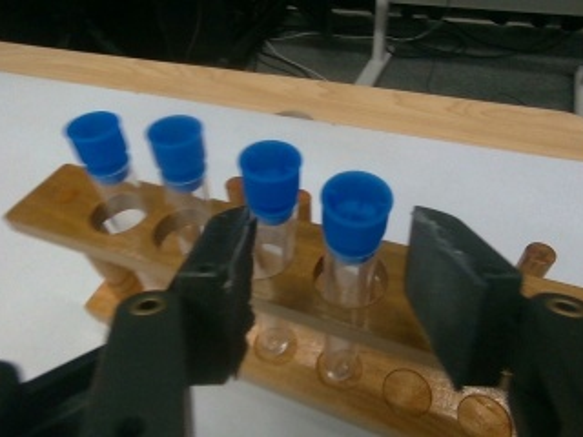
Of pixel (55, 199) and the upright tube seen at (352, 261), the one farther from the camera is pixel (55, 199).
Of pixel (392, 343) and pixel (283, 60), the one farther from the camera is pixel (283, 60).
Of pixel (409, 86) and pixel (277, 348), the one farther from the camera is pixel (409, 86).
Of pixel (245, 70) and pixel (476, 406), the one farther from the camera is pixel (245, 70).
